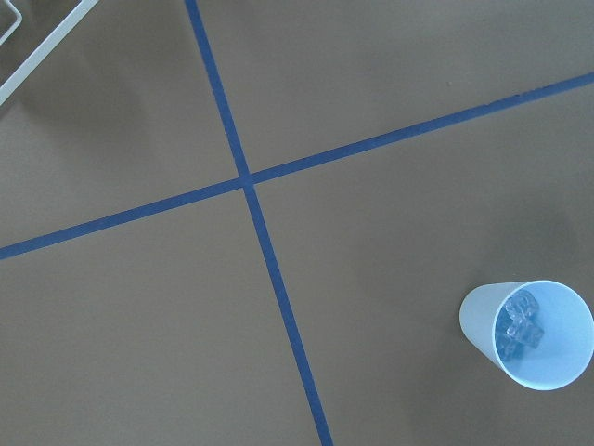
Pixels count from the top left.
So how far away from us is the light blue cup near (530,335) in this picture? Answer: About 36.0 cm
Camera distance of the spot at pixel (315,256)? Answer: About 38.6 cm
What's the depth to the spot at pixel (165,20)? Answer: About 39.1 cm
